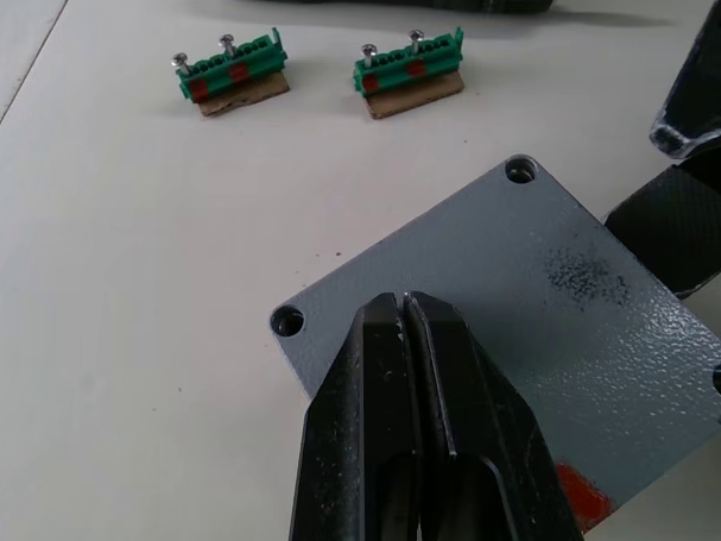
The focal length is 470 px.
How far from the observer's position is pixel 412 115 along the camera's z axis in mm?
205

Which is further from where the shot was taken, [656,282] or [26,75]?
[26,75]

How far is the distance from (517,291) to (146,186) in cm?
15.9

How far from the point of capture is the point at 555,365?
101 millimetres

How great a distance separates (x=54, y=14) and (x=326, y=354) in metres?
0.259

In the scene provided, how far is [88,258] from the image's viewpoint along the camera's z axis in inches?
7.19

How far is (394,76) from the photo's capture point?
7.81 inches

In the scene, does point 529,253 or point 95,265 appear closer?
point 529,253

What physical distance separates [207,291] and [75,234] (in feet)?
0.211

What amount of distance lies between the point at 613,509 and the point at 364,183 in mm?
139

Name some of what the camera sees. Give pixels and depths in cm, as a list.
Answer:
- grey lid (533, 275): 10.7 cm

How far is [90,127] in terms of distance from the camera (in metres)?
0.211

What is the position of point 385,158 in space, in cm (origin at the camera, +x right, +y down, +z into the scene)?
(1.0, -4.7, 19.6)

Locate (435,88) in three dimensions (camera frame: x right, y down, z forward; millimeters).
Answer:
(33, -80, 206)

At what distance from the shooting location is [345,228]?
18.3 centimetres

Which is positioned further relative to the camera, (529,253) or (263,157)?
(263,157)

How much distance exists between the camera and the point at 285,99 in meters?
0.212

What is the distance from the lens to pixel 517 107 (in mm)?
204
